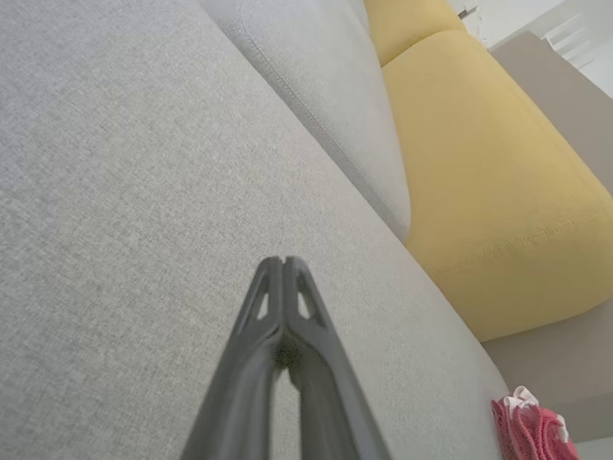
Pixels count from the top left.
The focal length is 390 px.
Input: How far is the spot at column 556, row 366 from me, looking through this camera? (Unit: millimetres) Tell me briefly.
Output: Estimated at 836 mm.
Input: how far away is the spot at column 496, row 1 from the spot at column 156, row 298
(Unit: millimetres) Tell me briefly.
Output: About 2445 mm, straight-line.
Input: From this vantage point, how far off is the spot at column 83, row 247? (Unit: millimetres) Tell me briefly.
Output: Depth: 163 mm.
